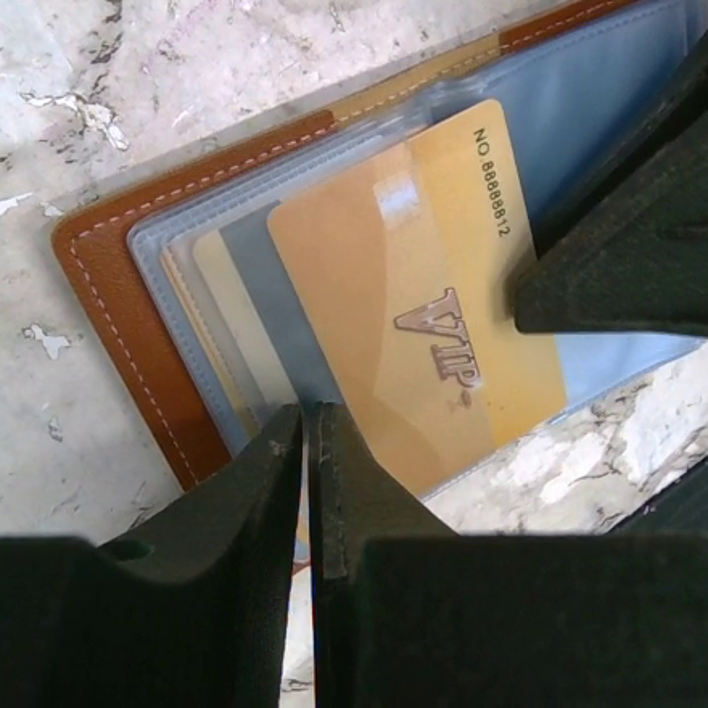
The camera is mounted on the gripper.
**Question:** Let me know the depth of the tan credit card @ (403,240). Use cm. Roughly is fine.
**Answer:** 14 centimeters.

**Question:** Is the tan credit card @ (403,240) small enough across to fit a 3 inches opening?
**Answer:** Yes.

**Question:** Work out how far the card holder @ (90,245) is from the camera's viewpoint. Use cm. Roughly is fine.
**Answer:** 13 centimeters.

